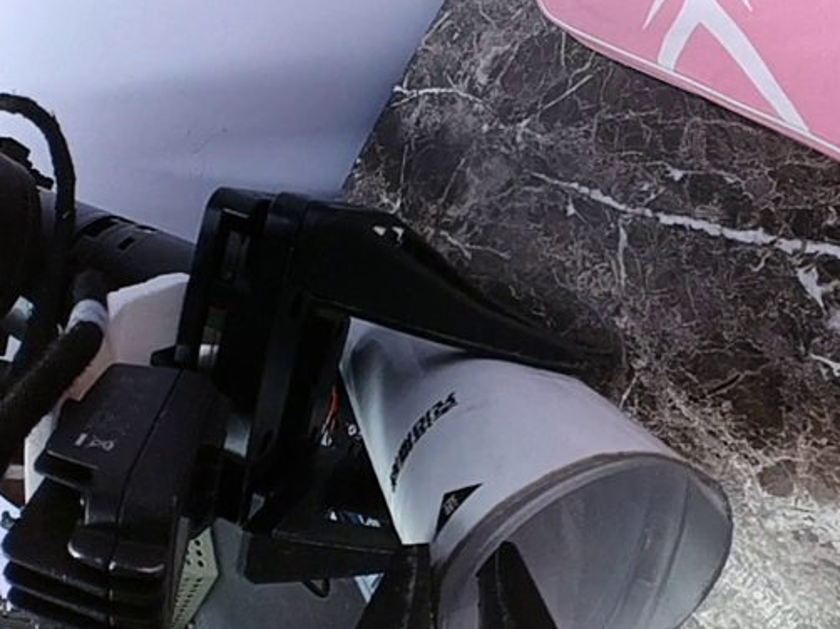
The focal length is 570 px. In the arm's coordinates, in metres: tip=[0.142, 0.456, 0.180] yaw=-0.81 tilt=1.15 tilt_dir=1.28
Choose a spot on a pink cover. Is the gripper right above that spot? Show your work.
Pink cover: pixel (827, 5)
Where the gripper would land: (455, 567)
Offset right in the picture ≈ 0.100 m
Offset up in the picture ≈ 0.224 m
Picture right, in the arm's axes = (cos(yaw), sin(yaw)) = (cos(-0.81), sin(-0.81)) = (0.689, -0.724)
Picture up, in the arm's axes = (-sin(yaw), cos(yaw)) = (0.724, 0.689)
Move = offset right * picture right + offset up * picture up = 0.100 * (0.689, -0.724) + 0.224 * (0.724, 0.689) = (0.231, 0.082) m
Goal = tip + move = (0.142, 0.456) + (0.231, 0.082) = (0.373, 0.538) m
Length of the move = sqrt(0.231^2 + 0.082^2) = 0.245 m
Lined up (within 0.02 m)? 0.245 >= 0.02, so no
